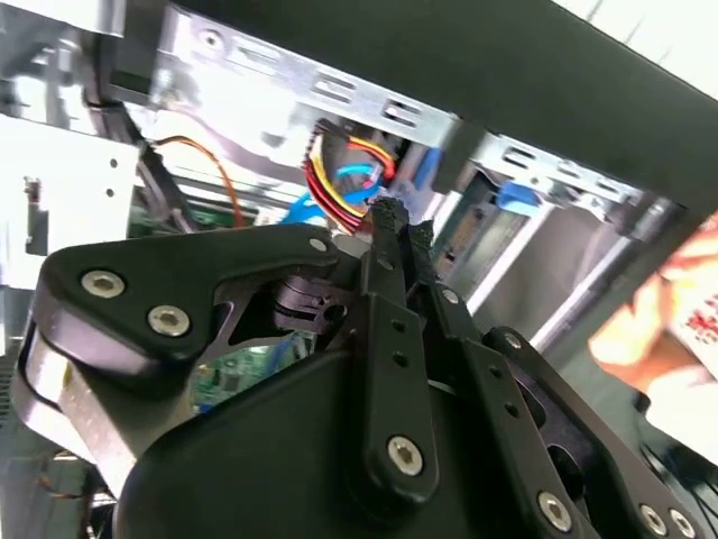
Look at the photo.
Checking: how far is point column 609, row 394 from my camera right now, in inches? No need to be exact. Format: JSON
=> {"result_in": 89}
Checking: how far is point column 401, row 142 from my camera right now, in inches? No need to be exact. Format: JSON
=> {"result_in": 9}
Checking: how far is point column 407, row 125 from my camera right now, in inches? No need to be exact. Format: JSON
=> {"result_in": 5}
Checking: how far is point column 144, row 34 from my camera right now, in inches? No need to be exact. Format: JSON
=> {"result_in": 4}
